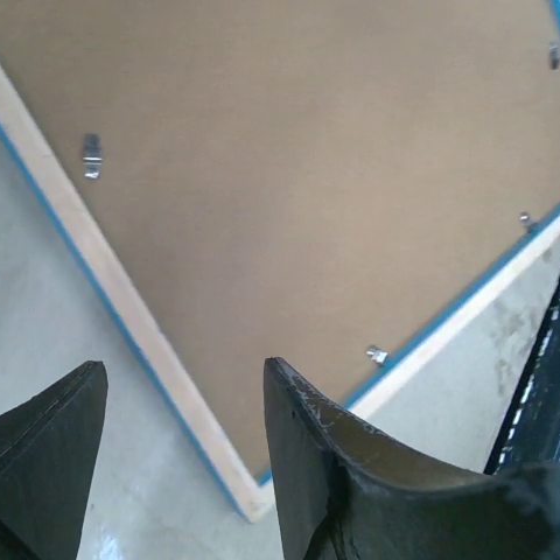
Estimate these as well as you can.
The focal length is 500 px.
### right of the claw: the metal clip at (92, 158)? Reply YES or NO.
NO

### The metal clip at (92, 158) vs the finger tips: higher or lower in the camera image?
Higher

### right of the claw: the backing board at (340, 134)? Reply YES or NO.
YES

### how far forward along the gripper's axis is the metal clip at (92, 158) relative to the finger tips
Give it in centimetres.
About 13.8 centimetres

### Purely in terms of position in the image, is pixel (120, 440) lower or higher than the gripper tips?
Lower

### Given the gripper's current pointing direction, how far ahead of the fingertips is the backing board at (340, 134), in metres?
About 0.201 metres

